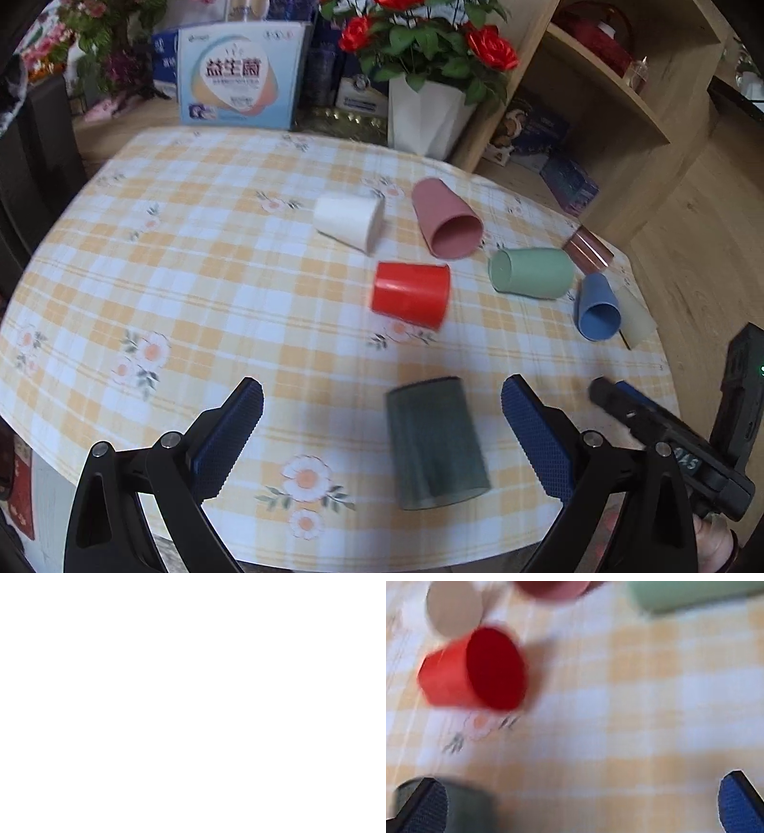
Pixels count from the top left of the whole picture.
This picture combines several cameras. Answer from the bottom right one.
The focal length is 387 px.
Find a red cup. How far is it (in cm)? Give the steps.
Location: (477, 671)
Edge pixels: (470, 709), (477, 627)
Size in the image = sqrt((477 - 470)^2 + (709 - 627)^2) = 82 px
True size ≈ 5.7 cm
Distance from the camera = focal length * true size / size in the image = 387 * 5.7 / 82 = 26.9 cm
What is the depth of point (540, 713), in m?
0.275
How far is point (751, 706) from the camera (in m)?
0.219
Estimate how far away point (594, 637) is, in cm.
29.6
